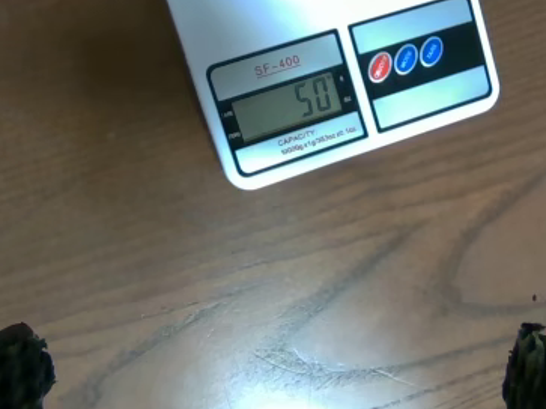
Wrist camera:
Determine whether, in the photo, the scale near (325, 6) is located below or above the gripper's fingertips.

In the photo, the scale near (325, 6) is above the gripper's fingertips.

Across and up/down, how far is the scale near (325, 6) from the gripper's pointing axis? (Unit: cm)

Go 2.1 cm right and 4.7 cm up.

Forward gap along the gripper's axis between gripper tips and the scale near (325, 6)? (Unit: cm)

18.1 cm in the pointing direction.

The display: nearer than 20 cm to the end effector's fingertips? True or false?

True.

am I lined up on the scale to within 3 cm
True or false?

False.

